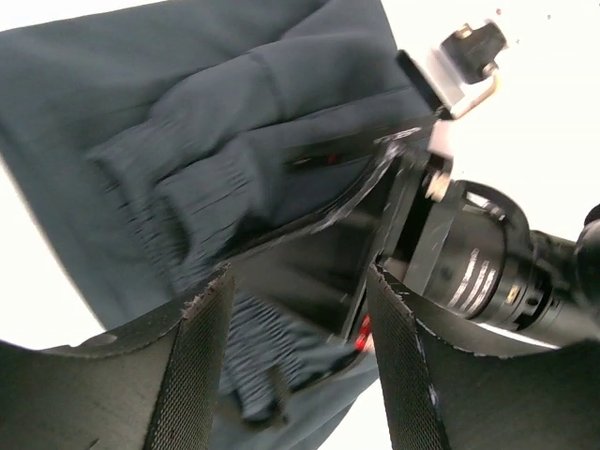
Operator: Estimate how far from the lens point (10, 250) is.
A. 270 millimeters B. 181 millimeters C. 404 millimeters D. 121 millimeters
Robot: B
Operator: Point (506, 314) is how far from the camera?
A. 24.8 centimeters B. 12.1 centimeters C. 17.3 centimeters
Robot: C
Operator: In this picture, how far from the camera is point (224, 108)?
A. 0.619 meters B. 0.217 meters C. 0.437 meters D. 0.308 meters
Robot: B
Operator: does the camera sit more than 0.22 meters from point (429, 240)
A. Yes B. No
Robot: B
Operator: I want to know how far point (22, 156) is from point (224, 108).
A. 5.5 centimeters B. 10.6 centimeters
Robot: B
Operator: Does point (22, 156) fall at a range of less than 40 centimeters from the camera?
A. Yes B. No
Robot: A
